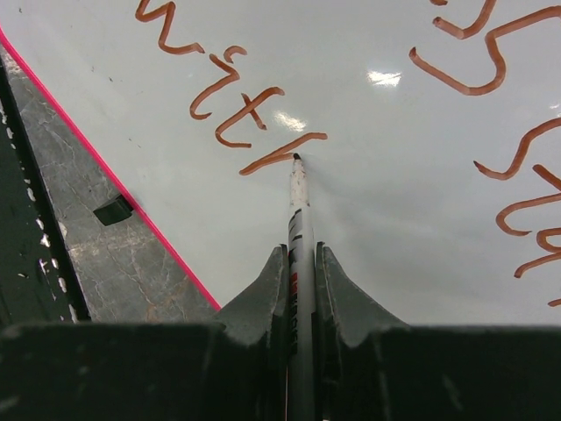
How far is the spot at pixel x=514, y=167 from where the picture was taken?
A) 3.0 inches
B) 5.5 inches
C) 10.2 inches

B

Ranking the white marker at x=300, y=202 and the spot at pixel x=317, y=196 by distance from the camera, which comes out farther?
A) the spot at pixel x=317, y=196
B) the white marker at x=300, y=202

A

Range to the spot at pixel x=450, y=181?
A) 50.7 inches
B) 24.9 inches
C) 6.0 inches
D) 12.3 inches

C

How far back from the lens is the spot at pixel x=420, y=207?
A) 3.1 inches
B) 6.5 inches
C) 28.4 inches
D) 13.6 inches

B

